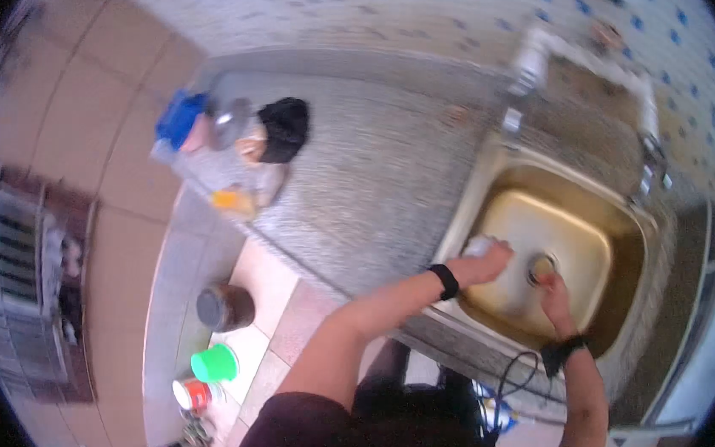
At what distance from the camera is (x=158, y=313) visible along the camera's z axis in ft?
4.995

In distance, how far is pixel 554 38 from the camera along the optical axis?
0.737 feet

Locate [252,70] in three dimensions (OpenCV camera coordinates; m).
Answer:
(-0.458, -0.647, 0.918)

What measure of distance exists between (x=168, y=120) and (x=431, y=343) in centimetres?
157.5

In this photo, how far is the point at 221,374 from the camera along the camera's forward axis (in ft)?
5.799

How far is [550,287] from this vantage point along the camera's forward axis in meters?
0.445

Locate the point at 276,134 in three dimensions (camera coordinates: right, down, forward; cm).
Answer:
(-25.7, -27.7, 76.4)

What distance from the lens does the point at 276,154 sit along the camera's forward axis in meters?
0.766

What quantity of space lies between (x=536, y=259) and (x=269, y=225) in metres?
0.783

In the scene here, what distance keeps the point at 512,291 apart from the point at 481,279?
0.343 meters

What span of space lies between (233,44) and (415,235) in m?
1.092

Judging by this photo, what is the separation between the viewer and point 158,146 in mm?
1151

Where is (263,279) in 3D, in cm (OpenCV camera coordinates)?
(-66.6, 39.8, 173.7)

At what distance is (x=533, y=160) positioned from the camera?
51.0cm

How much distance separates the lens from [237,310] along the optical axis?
184.7 centimetres

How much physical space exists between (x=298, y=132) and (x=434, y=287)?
1.969 ft

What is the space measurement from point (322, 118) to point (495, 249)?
0.619 m

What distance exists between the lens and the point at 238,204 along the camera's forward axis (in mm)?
692
